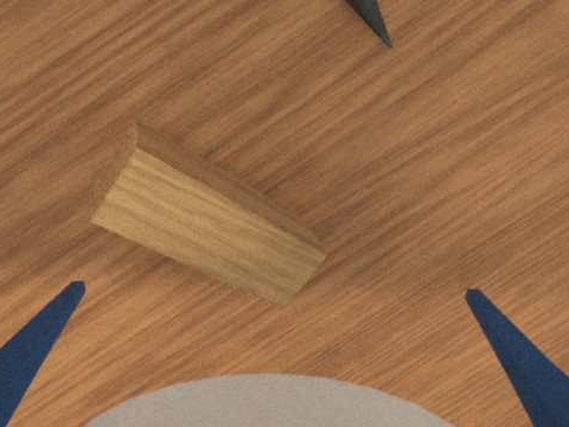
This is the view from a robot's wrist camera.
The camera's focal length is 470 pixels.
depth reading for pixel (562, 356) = 14.9 inches.
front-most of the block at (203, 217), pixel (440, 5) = The block at (203, 217).
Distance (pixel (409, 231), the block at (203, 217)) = 5.4 inches.
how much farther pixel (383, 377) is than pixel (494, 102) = 3.1 inches.
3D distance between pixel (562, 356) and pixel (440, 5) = 12.0 inches.
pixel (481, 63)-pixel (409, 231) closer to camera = Pixel (481, 63).
